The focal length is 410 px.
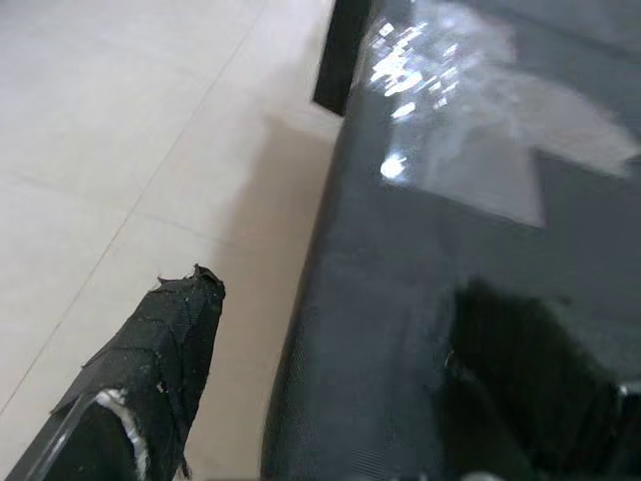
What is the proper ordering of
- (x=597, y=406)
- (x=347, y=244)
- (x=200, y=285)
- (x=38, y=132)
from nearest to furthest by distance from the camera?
(x=597, y=406) < (x=200, y=285) < (x=347, y=244) < (x=38, y=132)

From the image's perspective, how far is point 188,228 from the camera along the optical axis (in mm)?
872

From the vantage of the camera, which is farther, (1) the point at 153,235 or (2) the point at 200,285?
(1) the point at 153,235

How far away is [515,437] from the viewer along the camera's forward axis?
75 millimetres

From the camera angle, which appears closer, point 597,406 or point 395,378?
point 597,406

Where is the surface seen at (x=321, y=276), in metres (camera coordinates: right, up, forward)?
(-0.001, -0.010, 0.119)

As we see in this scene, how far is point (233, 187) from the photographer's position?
935mm

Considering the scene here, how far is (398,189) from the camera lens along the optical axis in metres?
0.146

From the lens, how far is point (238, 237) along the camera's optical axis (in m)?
0.883

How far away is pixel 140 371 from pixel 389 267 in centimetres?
8.0

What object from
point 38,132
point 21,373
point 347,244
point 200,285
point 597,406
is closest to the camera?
point 597,406

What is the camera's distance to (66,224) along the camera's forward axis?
0.822m

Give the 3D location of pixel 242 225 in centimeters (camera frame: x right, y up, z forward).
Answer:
(-17.6, 3.7, 89.7)

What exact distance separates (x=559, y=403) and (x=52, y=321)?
2.784 feet

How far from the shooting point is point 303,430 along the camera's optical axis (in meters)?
0.093

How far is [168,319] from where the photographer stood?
74 mm

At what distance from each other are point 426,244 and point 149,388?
94mm

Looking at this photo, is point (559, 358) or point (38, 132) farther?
point (38, 132)

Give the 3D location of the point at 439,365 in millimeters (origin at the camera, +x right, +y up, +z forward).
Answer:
(29, -31, 104)

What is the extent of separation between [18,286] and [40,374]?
0.574ft

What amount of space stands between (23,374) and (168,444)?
2.572 ft

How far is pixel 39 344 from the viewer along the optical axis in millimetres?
705

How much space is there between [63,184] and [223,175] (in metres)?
0.328
